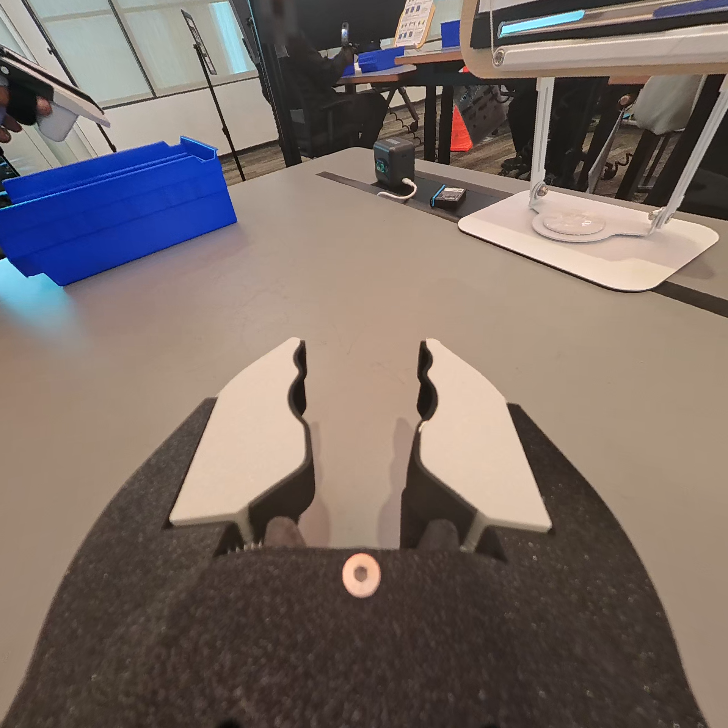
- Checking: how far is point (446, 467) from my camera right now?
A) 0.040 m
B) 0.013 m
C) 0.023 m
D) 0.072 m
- D)
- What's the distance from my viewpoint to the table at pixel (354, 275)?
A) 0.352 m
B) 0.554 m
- A)
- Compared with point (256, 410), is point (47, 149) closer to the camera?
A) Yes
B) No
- B)
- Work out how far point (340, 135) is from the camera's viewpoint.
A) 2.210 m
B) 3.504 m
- A)
